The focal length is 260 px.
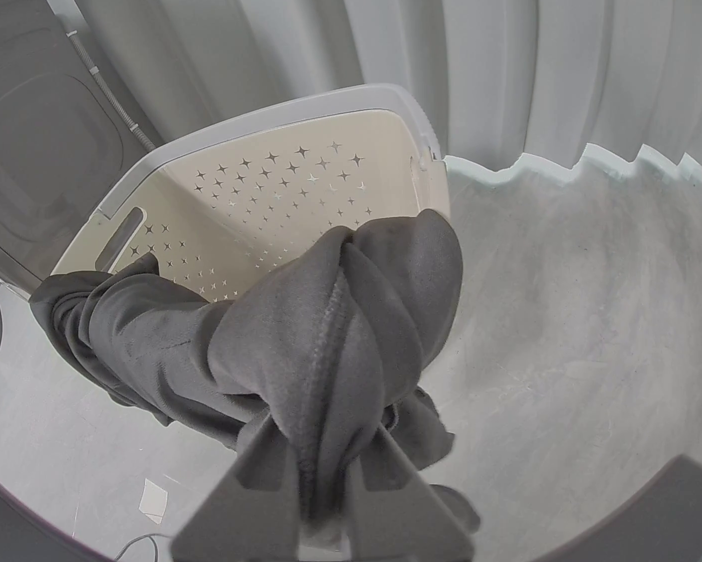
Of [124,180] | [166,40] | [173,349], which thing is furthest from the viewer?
[166,40]

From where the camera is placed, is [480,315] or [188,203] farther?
[480,315]

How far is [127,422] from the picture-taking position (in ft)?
1.417

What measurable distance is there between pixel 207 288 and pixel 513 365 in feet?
1.724

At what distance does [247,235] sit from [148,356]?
0.325m

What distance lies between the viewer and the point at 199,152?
0.282m

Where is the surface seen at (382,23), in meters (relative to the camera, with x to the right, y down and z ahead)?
(0.076, -0.468, 0.345)

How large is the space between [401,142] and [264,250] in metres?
0.317

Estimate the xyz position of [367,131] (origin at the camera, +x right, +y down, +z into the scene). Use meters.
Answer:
(0.020, -0.150, 0.239)

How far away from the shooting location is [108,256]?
248 mm

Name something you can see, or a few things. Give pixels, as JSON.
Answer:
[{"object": "cloth", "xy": [335, 340]}]

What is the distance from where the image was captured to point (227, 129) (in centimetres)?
25.8

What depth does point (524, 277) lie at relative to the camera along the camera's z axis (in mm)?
451

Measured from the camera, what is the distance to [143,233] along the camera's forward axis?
294 millimetres

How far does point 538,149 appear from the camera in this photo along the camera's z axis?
0.547 metres

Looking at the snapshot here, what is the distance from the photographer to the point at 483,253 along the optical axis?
0.498m

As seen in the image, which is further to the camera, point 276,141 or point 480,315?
point 480,315

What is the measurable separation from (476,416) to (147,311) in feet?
1.405
